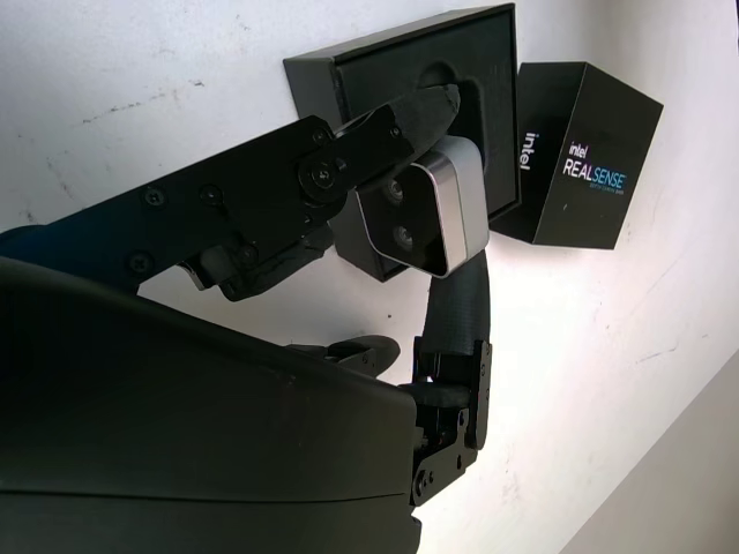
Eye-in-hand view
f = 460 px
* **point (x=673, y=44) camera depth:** 32.8 cm.
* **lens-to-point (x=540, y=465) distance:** 42.8 cm.
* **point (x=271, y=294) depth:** 20.1 cm.
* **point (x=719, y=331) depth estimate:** 63.3 cm.
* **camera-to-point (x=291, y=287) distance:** 20.5 cm.
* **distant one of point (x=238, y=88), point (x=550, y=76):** Point (x=550, y=76).
